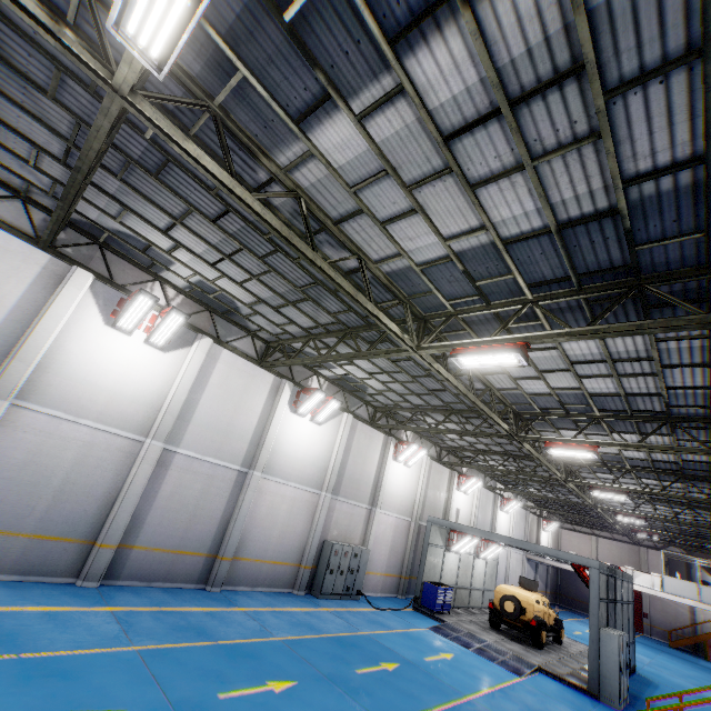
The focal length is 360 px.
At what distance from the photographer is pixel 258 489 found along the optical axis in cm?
1419

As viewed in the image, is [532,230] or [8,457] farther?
[8,457]

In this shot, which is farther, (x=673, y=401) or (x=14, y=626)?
(x=673, y=401)

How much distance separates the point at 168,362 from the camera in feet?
39.6

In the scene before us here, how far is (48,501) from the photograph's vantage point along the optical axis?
9.59 meters

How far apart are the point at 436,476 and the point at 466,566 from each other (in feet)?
18.0

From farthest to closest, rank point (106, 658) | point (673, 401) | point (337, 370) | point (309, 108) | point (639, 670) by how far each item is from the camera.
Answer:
point (639, 670)
point (337, 370)
point (673, 401)
point (106, 658)
point (309, 108)

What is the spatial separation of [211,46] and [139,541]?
41.8 feet

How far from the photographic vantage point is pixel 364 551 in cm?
1742

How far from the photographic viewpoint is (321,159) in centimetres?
614

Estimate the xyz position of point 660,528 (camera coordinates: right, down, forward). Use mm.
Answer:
(26847, 15208, 31297)

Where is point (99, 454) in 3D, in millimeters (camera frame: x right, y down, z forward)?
(-7558, 2935, 10492)

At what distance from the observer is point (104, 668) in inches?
264

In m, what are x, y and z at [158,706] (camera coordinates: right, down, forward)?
(-3.40, 6.04, 6.12)

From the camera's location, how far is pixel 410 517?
2144 cm

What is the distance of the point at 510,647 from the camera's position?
51.2 feet

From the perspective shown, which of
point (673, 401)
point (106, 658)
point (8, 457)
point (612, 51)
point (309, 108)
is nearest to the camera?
point (612, 51)

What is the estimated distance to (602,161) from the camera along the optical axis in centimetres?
503

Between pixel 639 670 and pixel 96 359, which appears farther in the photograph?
pixel 639 670

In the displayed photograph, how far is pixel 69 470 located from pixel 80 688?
5.72 metres

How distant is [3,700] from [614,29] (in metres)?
11.9

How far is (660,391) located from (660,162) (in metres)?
8.06

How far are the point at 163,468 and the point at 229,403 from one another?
3.03 metres
